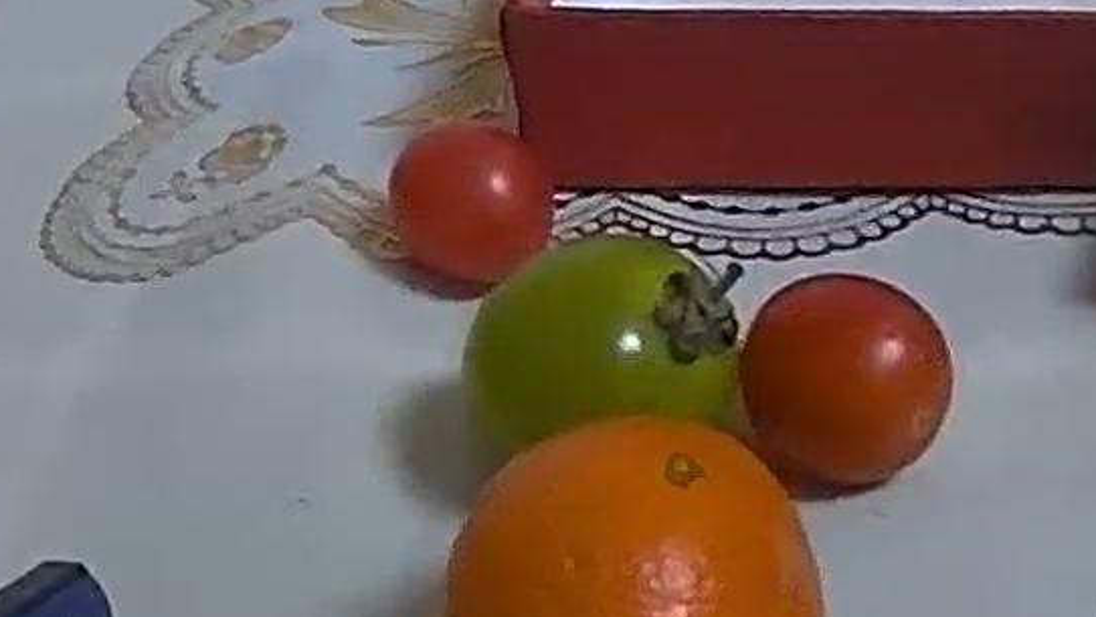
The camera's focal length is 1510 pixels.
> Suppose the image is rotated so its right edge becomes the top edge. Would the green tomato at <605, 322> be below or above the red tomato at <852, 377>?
below
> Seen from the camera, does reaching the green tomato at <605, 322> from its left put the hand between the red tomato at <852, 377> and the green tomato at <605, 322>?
no
